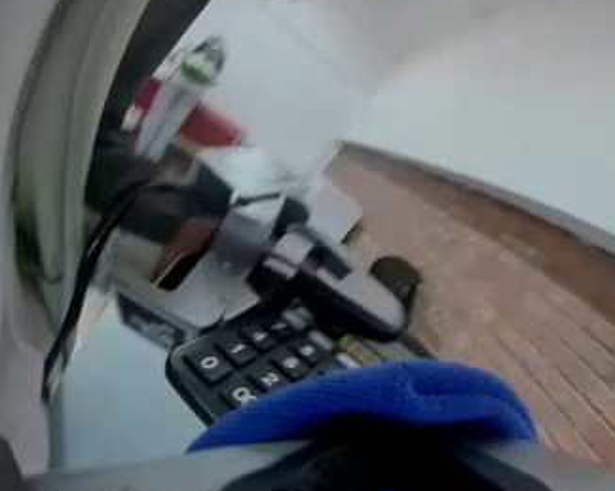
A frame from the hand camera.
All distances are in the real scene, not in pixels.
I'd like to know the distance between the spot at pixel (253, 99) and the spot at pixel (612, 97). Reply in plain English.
The spot at pixel (253, 99) and the spot at pixel (612, 97) are 3.63 m apart.

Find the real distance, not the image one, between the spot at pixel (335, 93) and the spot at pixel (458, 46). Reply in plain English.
The distance of the spot at pixel (335, 93) from the spot at pixel (458, 46) is about 1.86 m.

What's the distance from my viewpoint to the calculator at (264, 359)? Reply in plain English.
The distance from the camera to the calculator at (264, 359) is 0.13 m.

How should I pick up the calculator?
Grip it by its side edges so the keys aren't pressed, and keep clear of the items next to it.

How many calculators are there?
Just one.

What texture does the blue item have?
It has a woven or ribbed, fabric-like texture.

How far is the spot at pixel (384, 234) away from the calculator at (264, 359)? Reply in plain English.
As the crow flies, the spot at pixel (384, 234) to the calculator at (264, 359) is 1.46 m.

